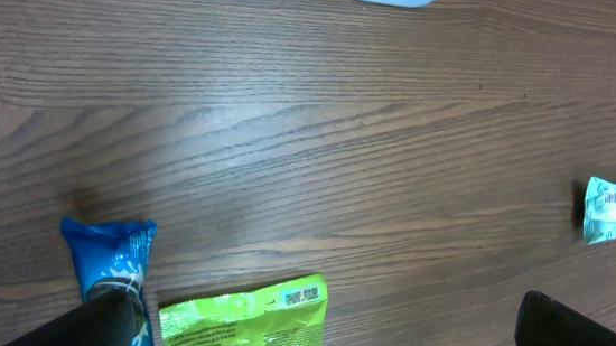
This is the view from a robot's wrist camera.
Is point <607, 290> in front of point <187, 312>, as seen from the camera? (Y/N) N
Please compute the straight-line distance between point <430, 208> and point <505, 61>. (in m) ~0.192 m
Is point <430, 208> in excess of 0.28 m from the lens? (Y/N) Y
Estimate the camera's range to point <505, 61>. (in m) ~0.407 m
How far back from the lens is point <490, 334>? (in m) ~0.416 m
